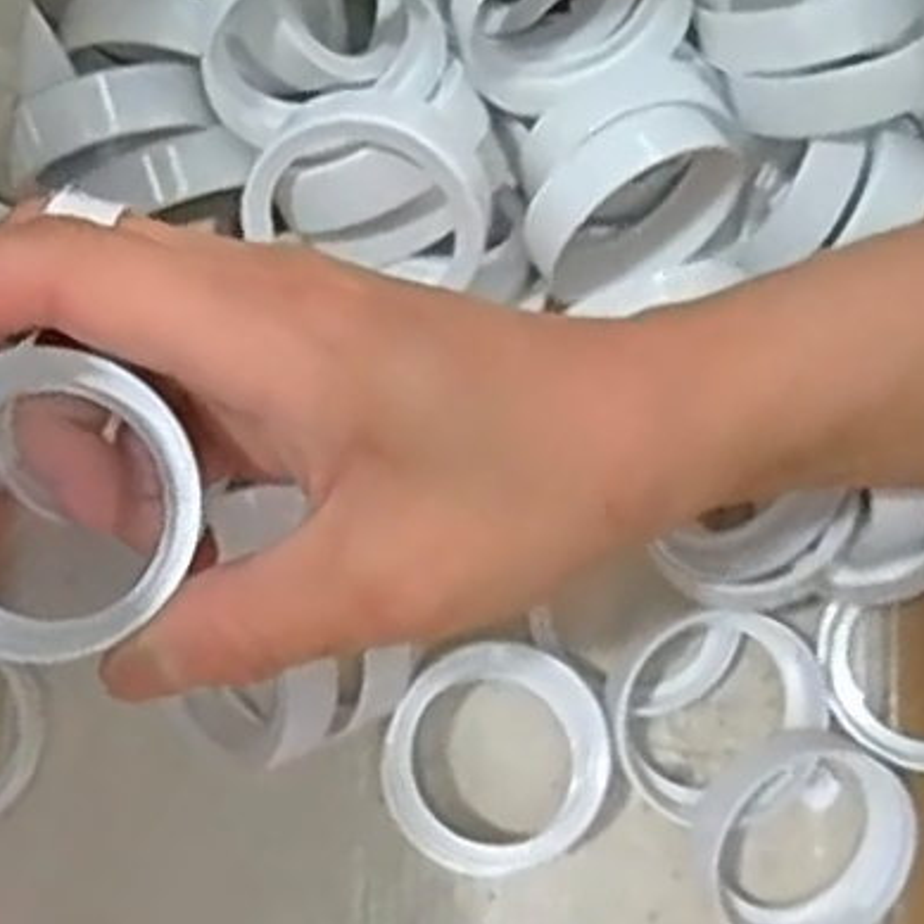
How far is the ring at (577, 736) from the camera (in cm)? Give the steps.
Opposite edges: (494, 641), (494, 880)
Physical size ~ 5.9 cm
Size in pixels = 880 - 641 = 239 px
Focal length ~ 1480 px
Depth = focal length * physical size / size in pixels = 1480 * 5.9 / 239 = 36.5 cm
